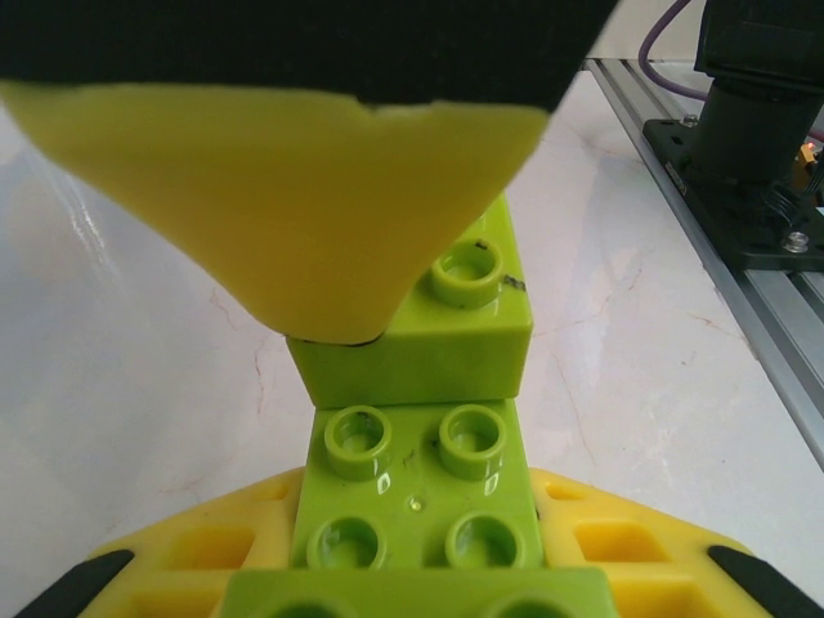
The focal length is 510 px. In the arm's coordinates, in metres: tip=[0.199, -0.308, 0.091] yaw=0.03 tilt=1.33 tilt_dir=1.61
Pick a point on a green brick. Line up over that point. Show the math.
Green brick: at (439, 592)
Spot straight below the gripper: (421, 496)
Offset right in the image ≈ 0.003 m
Offset up in the image ≈ -0.030 m
Image right, in the arm's axes = (cos(yaw), sin(yaw)) = (cos(0.03), sin(0.03)) = (1.000, 0.030)
Image up, in the arm's axes = (-sin(yaw), cos(yaw)) = (-0.030, 1.000)
Move = offset right × image right + offset up × image up = 0.003 × (1.000, 0.030) + (-0.030) × (-0.030, 1.000) = (0.004, -0.030) m
New position = tip + move = (0.199, -0.308) + (0.004, -0.030) = (0.203, -0.338) m
Length of the move = √(0.004² + (-0.030)²) = 0.030 m
Lined up already (within 0.02 m)? 0.030 ≥ 0.02, so no
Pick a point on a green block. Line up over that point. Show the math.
Green block: at (413, 486)
Spot straight below the gripper: (421, 496)
Offset right in the image ≈ 0.000 m
Offset up in the image ≈ -0.013 m
Image right, in the arm's axes = (cos(yaw), sin(yaw)) = (cos(0.03), sin(0.03)) = (1.000, 0.030)
Image up, in the arm's axes = (-sin(yaw), cos(yaw)) = (-0.030, 1.000)
Move = offset right × image right + offset up × image up = 0.000 × (1.000, 0.030) + (-0.013) × (-0.030, 1.000) = (0.000, -0.013) m
New position = tip + move = (0.199, -0.308) + (0.000, -0.013) = (0.199, -0.321) m
Length of the move = √(0.000² + (-0.013)²) = 0.013 m
Lined up already (within 0.02 m)? 0.013 < 0.02, so yes
